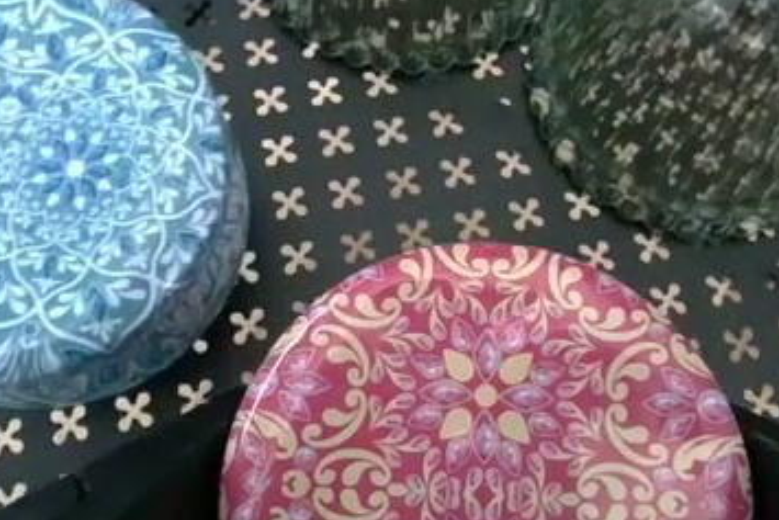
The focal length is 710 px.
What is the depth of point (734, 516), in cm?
8.0
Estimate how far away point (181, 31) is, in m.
0.144
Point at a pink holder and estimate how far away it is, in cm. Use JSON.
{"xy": [488, 501], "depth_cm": 8.0}
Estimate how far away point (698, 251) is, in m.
0.138
